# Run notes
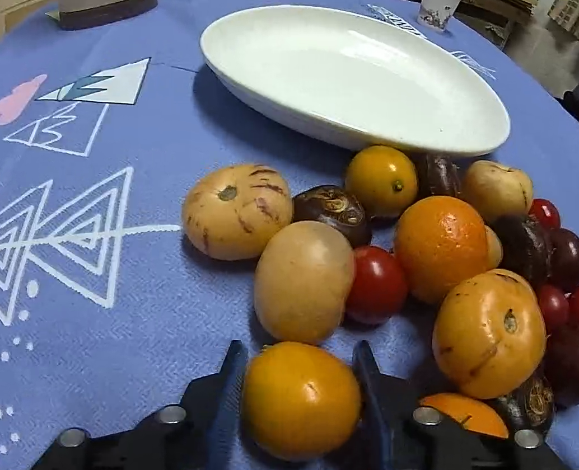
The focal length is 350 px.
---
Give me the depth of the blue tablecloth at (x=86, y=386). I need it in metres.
Roughly 0.105 m

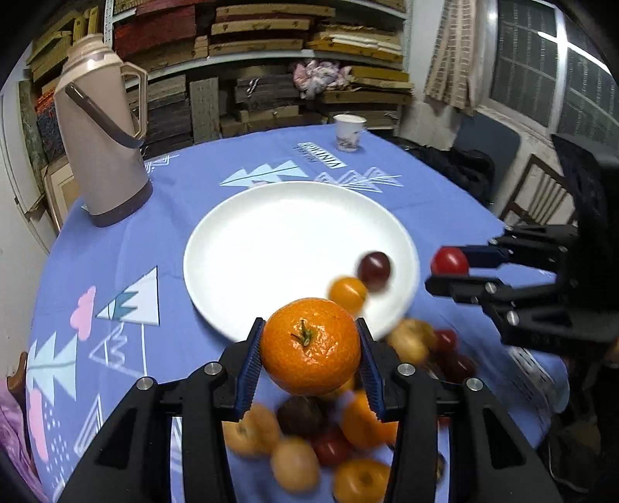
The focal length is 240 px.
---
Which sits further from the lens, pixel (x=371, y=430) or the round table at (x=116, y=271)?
The round table at (x=116, y=271)

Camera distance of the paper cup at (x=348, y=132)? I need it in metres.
Roughly 0.492 m

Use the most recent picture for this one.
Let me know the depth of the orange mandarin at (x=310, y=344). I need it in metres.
Roughly 0.086 m

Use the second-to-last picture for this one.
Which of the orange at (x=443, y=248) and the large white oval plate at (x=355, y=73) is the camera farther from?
The large white oval plate

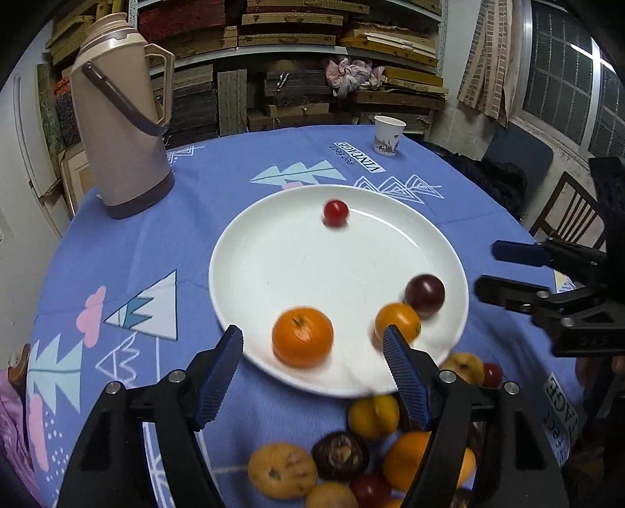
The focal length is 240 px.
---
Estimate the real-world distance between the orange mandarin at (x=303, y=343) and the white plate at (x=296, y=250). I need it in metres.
Roughly 0.130 m

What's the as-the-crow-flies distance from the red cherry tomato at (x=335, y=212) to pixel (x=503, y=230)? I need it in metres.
Roughly 0.318 m

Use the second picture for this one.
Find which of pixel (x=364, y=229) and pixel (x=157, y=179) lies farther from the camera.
Pixel (x=157, y=179)

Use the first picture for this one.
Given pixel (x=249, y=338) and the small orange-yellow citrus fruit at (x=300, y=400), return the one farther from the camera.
Pixel (x=249, y=338)

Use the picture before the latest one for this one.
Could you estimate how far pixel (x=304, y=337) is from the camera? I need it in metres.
Roughly 0.087 m

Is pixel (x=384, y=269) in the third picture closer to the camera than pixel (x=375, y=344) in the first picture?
No

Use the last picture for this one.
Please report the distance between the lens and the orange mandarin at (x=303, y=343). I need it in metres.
Roughly 0.157 m

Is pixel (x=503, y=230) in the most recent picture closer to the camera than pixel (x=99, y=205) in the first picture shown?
No

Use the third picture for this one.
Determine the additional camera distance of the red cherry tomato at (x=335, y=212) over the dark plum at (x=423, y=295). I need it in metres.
Roughly 0.089 m

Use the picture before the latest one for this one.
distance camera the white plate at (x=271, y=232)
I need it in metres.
Roughly 0.303 m

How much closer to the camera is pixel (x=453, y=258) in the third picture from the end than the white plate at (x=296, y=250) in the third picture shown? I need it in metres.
0.146 m

